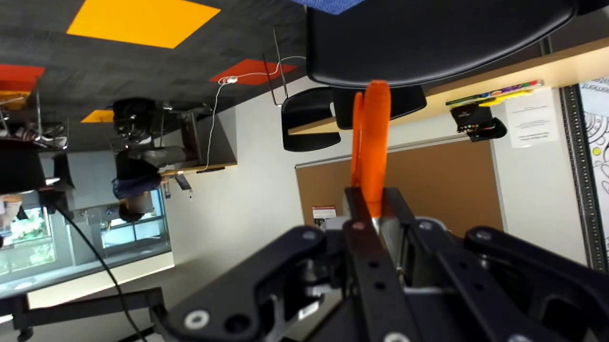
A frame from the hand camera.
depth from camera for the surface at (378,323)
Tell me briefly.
Close to 0.07 meters.
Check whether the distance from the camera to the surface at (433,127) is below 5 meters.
Yes.
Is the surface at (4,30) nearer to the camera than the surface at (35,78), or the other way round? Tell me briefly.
Pretty sure it's the surface at (4,30).
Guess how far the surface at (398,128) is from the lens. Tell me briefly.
Its depth is about 2.59 meters.
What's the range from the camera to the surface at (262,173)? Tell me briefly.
Estimated at 3.72 meters.
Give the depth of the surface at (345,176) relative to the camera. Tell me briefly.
2.95 meters, roughly.
